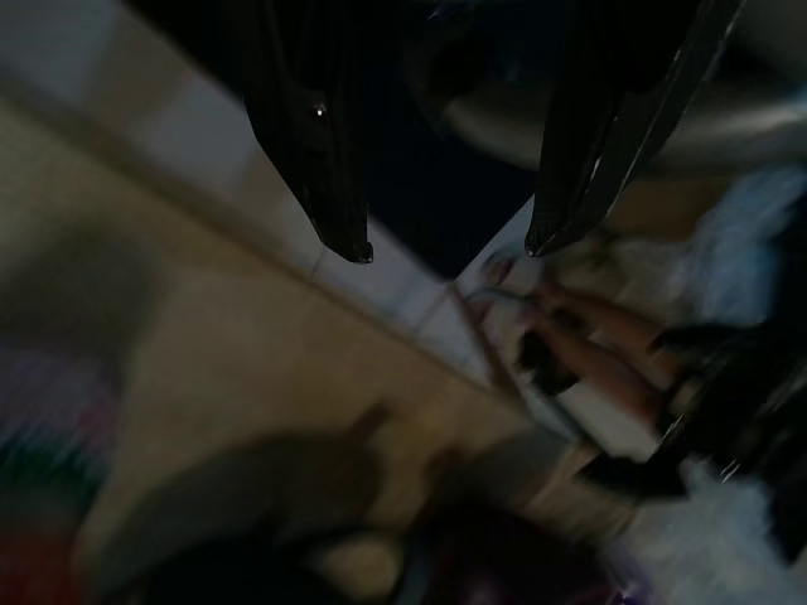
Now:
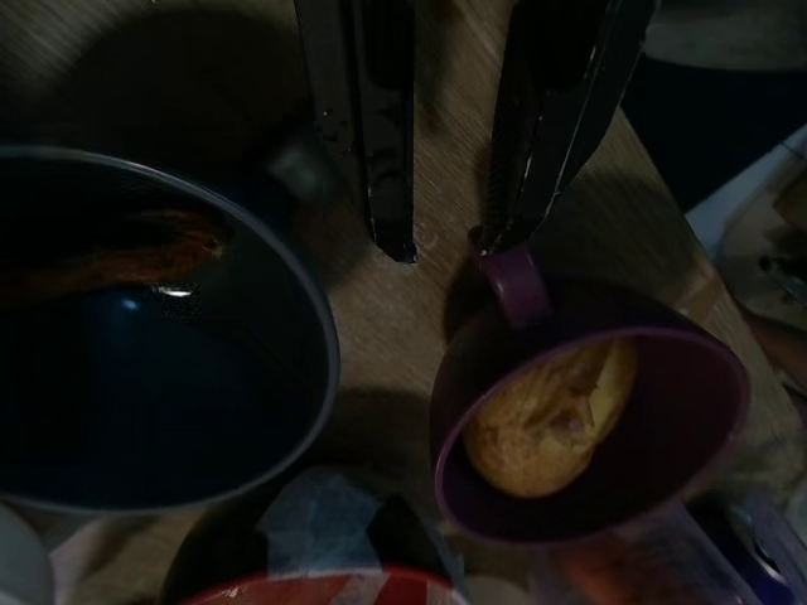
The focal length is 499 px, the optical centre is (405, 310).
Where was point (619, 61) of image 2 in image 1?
on the gripper
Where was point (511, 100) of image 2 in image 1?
on the gripper
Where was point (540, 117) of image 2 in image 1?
on the gripper
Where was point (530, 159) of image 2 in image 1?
on the gripper
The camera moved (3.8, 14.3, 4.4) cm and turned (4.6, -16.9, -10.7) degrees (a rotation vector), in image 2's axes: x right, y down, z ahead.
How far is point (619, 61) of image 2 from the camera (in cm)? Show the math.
Match in image 1: it moves with the camera, so can't triangulate
Depth ≈ 6.2 cm
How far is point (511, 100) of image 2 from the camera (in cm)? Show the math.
Match in image 1: it moves with the camera, so can't triangulate
Depth ≈ 7.8 cm
